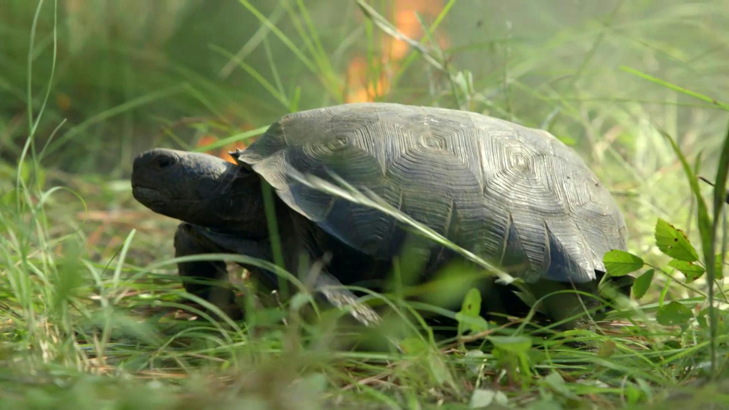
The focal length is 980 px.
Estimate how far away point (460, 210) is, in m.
0.648
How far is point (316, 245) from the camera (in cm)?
65.9
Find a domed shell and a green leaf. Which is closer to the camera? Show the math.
Domed shell: pixel (444, 184), depth ~ 65.1 cm
Green leaf: pixel (471, 313), depth ~ 57.8 cm
Comparison: 57.8 < 65.1
Answer: green leaf
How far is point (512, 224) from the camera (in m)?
0.655
